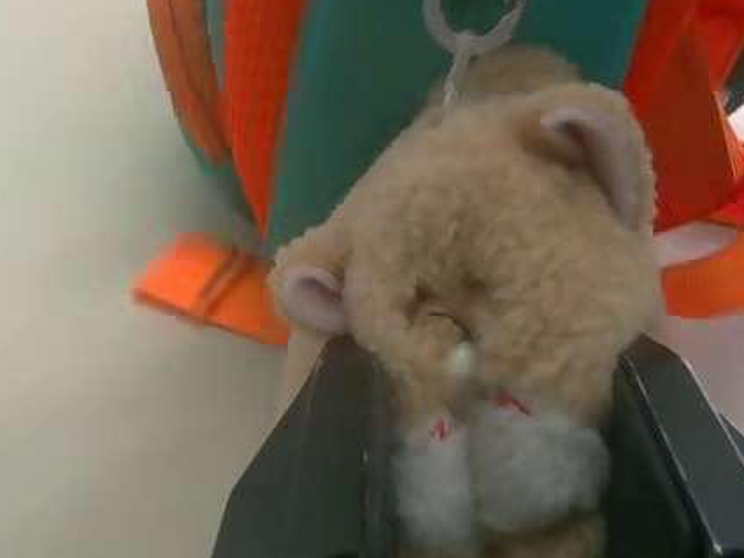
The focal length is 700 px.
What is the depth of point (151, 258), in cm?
17.5
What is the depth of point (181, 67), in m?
0.142
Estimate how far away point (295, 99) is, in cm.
11.0
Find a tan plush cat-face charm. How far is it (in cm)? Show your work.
Location: (479, 307)
Endpoints: (284, 313), (615, 368)
Size in pixels = sqrt((615 - 284)^2 + (368 - 313)^2) = 336 px
Real size ≈ 4.0 cm
Distance = focal length * real size / size in pixels = 700 * 4.0 / 336 = 8.3 cm
